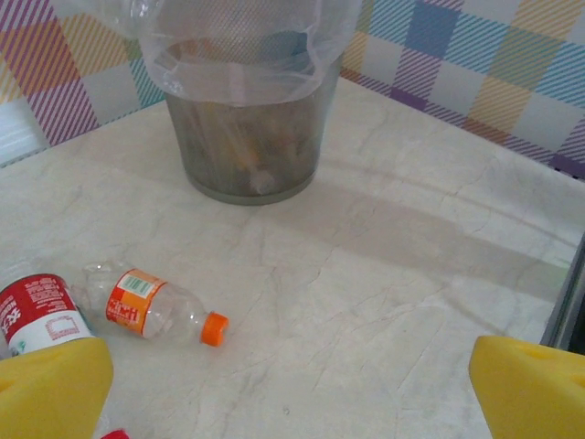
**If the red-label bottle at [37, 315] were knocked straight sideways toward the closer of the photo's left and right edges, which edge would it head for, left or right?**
Left.

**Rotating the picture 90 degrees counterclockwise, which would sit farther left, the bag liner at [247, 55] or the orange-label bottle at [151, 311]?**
The bag liner.

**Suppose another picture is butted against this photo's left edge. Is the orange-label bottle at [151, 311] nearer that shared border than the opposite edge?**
Yes.

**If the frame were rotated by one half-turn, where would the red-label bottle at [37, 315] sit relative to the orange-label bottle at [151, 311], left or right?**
Right.

